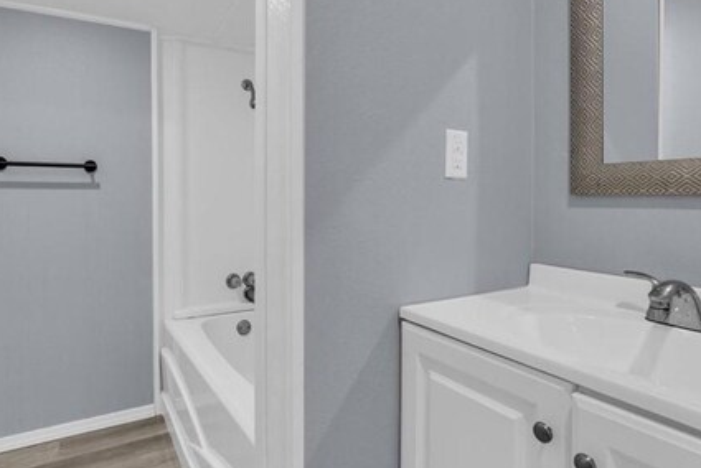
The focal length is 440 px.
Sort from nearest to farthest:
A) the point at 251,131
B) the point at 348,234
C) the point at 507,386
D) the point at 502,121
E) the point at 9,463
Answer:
1. the point at 507,386
2. the point at 348,234
3. the point at 502,121
4. the point at 9,463
5. the point at 251,131

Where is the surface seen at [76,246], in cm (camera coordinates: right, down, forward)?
(-144, 6, 226)

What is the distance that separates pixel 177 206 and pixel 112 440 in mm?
1247

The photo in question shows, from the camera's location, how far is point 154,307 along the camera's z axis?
249 centimetres

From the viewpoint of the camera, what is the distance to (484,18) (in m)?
1.15

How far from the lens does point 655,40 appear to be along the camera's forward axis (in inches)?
41.5

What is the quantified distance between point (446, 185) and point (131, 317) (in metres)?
2.05

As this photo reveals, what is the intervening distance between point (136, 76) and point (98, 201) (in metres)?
0.72

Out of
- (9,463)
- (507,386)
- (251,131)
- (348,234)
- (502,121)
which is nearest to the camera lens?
(507,386)

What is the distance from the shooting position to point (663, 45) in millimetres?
1043

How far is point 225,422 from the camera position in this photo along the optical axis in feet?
5.05

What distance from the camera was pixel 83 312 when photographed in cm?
231

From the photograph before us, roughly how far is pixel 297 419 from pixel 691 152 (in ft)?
3.41

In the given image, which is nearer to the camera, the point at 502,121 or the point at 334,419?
the point at 334,419

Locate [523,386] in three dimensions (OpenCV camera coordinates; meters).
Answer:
(0.29, 0.25, 0.78)

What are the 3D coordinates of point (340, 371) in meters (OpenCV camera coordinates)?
(-0.02, 0.29, 0.98)

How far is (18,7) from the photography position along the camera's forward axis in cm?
203

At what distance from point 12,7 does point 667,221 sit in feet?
9.24

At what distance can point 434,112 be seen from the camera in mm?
1071

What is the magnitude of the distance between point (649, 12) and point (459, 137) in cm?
55

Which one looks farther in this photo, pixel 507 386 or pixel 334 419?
pixel 334 419

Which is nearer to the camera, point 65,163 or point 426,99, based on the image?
point 426,99

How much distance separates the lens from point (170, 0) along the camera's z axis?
2.03 metres
